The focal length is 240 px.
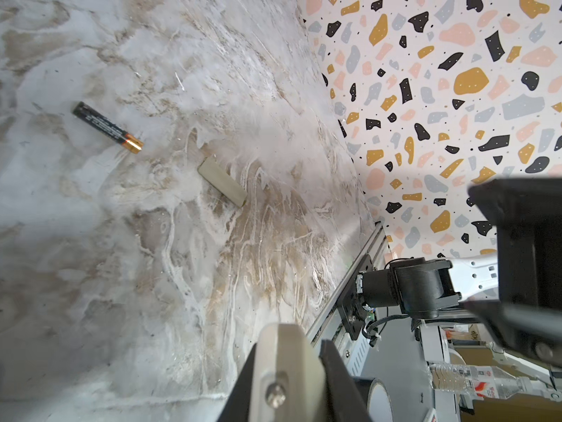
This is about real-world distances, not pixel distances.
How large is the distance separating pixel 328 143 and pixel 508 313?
48.6 centimetres

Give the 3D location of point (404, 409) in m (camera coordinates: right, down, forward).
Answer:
(0.260, 0.389, 0.469)

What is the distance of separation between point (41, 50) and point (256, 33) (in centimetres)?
32.9

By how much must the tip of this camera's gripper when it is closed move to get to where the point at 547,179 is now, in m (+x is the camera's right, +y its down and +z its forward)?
(0.113, -0.068, 0.007)

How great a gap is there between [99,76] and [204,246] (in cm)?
15.0

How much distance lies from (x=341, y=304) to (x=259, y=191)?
216 millimetres

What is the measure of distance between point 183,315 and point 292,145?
0.302 meters

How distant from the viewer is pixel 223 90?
307 mm

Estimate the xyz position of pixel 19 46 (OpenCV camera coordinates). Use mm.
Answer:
(-166, -98, 163)

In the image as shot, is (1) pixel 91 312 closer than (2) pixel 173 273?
Yes

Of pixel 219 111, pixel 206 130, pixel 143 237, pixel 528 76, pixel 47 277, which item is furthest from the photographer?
pixel 528 76

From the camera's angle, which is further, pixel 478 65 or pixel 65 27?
pixel 478 65

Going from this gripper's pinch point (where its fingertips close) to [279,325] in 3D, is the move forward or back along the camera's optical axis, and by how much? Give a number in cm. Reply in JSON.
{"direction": "back", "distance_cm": 2.0}

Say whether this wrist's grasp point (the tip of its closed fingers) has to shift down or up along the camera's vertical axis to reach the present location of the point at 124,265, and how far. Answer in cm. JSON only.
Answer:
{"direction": "up", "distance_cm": 1.9}

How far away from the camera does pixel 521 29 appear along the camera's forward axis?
494mm

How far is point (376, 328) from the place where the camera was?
17.87 inches

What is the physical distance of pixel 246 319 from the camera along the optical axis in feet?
0.770

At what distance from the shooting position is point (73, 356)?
137mm

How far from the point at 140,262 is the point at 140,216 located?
3.3 cm

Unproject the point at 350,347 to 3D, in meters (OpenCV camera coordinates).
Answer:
(0.111, 0.204, 0.365)

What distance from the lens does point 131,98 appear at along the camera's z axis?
0.689 ft

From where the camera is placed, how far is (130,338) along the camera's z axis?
6.28 inches

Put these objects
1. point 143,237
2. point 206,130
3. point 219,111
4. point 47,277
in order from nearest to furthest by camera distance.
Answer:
point 47,277 < point 143,237 < point 206,130 < point 219,111

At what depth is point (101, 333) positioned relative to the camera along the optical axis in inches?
5.87

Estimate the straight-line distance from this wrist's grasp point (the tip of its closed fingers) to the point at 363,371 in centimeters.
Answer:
37.6

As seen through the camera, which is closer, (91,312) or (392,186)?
(91,312)

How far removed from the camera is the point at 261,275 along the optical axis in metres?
0.268
